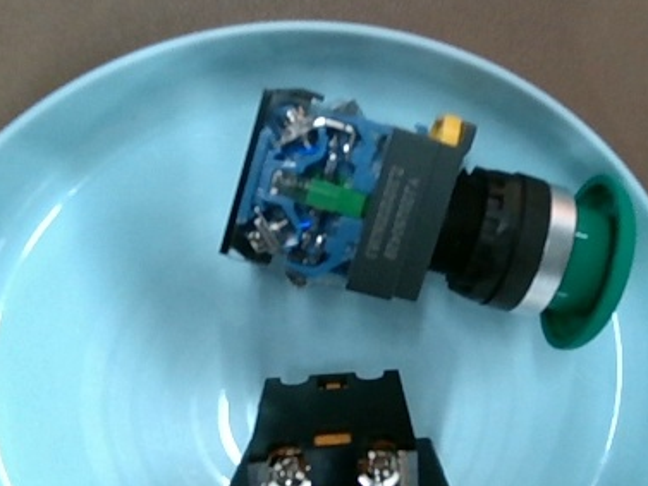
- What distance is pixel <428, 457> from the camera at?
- The camera is 15.0 cm from pixel <428, 457>.
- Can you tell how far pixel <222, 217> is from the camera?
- About 15.5 cm from the camera.
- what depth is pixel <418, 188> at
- Close to 12.6 cm.
